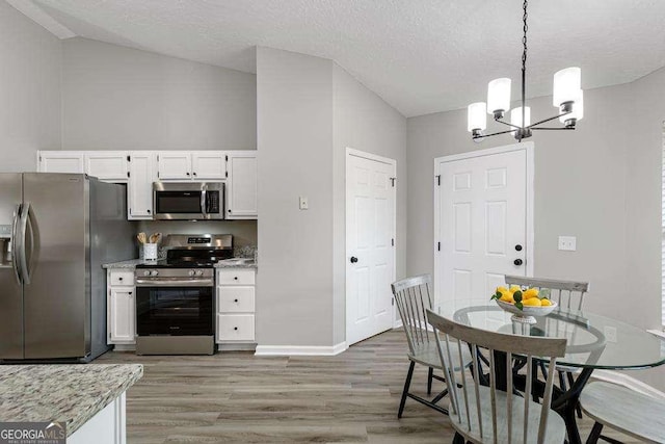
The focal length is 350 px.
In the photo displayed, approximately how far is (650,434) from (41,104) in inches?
221

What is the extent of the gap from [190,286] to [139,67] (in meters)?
2.72

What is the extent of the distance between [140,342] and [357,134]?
3.08m

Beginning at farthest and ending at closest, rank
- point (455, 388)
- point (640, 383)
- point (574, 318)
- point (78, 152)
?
1. point (78, 152)
2. point (640, 383)
3. point (574, 318)
4. point (455, 388)

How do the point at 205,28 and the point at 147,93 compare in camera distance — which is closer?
the point at 205,28

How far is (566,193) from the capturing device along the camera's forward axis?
11.1ft

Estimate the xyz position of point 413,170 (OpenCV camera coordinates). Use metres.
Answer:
(1.04, -0.67, 4.48)

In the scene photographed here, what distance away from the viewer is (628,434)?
1.49 m

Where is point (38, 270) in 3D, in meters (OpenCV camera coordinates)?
(-2.62, 0.44, 3.10)

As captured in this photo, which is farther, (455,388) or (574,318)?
(574,318)

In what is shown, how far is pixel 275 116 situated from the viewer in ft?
11.3

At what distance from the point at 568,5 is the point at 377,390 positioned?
300cm

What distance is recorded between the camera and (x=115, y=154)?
3793mm

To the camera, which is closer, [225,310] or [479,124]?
[479,124]

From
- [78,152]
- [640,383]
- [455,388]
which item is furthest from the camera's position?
[78,152]

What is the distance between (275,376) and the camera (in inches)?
116

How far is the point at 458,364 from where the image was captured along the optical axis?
7.29 ft

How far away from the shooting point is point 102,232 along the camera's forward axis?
3.44 m

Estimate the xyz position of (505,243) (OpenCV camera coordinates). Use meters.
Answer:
(1.85, 0.23, 3.73)

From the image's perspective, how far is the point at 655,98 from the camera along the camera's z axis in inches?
113

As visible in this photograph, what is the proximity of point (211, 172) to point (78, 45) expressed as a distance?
235cm

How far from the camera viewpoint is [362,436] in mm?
2156

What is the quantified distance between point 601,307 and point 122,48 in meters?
5.84
